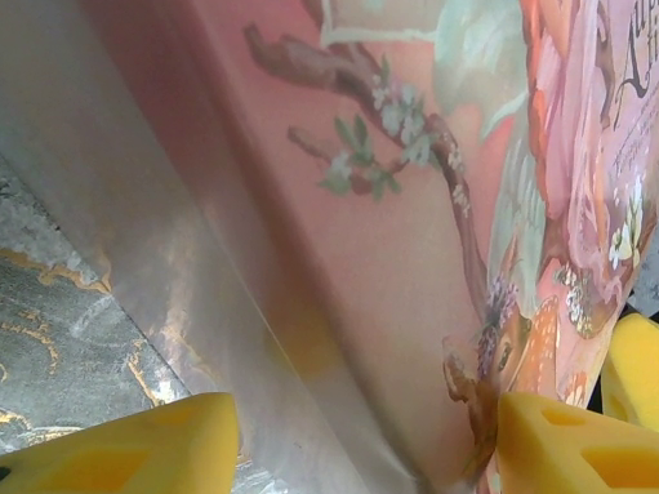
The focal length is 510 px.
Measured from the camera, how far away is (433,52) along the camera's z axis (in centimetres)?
6.4

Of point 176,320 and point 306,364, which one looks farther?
point 176,320

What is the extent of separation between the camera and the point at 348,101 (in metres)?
0.06

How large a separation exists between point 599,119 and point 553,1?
0.04 meters

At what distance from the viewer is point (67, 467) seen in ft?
0.23

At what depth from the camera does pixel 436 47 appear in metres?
0.06

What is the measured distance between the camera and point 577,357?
12.8 cm

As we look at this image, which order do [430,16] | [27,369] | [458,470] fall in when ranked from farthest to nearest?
[27,369]
[458,470]
[430,16]

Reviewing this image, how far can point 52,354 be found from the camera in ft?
0.38

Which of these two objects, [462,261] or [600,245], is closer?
[462,261]

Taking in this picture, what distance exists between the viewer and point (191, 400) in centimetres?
8.7

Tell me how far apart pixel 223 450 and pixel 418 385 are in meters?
0.04

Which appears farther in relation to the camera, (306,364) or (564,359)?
(564,359)

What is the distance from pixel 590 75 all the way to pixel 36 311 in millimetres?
132

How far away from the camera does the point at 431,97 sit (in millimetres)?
65

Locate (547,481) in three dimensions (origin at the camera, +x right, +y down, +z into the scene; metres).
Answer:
(0.030, 0.032, 0.068)

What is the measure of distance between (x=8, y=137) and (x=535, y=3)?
0.10 m

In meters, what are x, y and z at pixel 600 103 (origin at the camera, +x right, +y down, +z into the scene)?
(0.064, -0.034, 0.114)

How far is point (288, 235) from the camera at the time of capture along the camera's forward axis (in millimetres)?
55

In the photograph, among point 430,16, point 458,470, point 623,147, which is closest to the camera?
point 430,16

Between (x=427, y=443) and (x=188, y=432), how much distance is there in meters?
0.04

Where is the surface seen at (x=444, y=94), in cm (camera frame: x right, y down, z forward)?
(1.5, -2.0, 6.6)

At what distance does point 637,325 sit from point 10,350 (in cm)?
17.5
